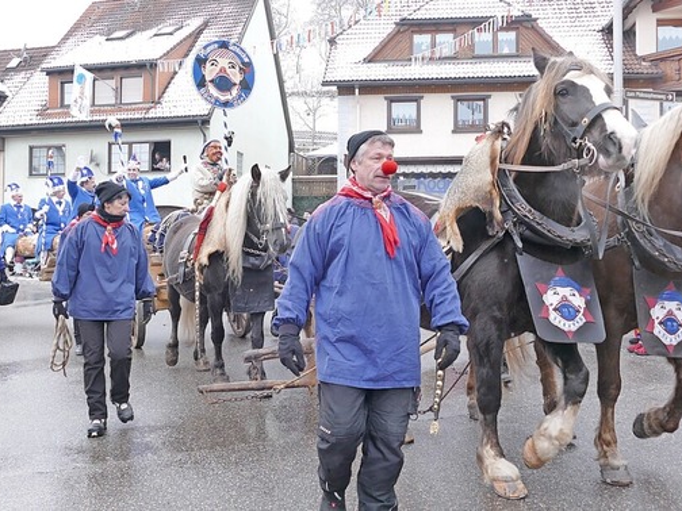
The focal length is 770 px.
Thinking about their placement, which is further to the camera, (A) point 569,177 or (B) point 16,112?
(B) point 16,112

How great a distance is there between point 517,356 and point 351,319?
312cm

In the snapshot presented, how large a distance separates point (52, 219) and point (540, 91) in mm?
11958

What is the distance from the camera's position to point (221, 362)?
292 inches

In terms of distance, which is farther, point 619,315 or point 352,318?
point 619,315

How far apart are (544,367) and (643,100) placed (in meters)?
5.37

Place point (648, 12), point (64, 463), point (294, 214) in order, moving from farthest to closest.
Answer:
point (648, 12) → point (294, 214) → point (64, 463)

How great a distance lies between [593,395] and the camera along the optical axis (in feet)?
21.5

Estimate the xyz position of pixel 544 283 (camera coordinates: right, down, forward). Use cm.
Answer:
(110, 15, 414)

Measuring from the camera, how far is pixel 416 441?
5.25 meters

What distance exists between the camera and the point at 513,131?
4.47 m

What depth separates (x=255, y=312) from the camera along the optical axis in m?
7.26

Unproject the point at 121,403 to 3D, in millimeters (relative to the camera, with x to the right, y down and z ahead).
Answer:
(-1658, 1119, 5914)

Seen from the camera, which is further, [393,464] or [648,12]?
[648,12]

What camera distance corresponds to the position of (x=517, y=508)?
12.8 feet

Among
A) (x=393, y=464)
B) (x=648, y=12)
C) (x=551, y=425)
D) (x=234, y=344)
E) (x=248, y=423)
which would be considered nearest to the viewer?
(x=393, y=464)

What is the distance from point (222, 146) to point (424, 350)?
4728mm

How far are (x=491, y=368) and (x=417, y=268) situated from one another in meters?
1.04

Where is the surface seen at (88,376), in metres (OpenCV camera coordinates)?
(-1.83, 0.88, 5.69)

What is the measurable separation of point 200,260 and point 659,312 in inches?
175

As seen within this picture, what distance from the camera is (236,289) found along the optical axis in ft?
23.7

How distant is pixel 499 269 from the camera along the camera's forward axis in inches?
167

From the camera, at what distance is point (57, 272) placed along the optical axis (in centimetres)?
577
